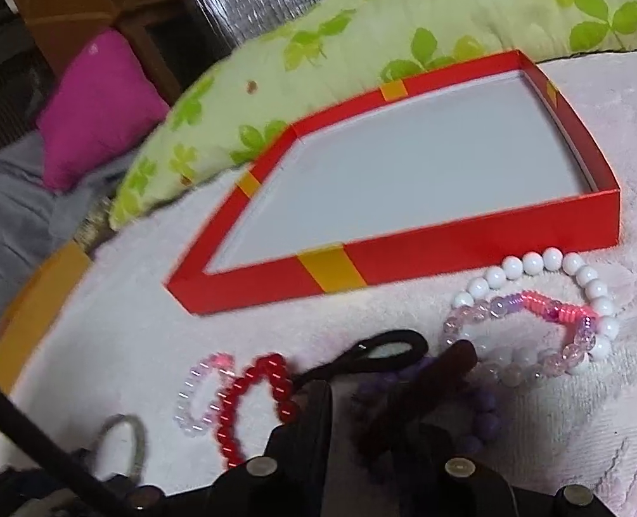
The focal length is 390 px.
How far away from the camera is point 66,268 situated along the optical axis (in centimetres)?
57.2

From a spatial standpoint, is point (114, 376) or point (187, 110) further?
point (187, 110)

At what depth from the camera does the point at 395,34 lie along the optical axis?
37.9 cm

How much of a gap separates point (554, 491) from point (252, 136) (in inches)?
19.10

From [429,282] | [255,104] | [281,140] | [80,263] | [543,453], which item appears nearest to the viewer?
[543,453]

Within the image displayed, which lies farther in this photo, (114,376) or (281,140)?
(281,140)

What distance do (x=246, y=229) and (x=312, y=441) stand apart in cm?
25.1

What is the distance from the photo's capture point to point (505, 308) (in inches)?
5.54

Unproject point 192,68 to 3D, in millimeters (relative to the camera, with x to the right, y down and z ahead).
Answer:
(-380, -564, 1009)

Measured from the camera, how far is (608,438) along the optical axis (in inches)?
3.34

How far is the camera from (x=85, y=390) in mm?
282

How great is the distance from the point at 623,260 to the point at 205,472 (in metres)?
0.213

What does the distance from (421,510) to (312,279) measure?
0.473 ft

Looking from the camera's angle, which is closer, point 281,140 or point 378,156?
point 378,156

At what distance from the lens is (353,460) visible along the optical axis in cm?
12.9

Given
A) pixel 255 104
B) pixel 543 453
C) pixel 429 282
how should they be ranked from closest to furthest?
pixel 543 453 < pixel 429 282 < pixel 255 104

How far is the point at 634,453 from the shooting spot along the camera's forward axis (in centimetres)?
7.6

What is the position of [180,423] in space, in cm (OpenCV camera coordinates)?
(-7.8, 8.9, 19.3)

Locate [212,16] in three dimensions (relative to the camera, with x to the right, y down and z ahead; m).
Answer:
(-0.330, -0.721, 0.963)

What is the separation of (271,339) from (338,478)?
0.093 m

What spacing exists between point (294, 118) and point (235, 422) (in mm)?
375

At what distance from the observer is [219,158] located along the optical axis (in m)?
0.520

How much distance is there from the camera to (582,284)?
5.14 inches
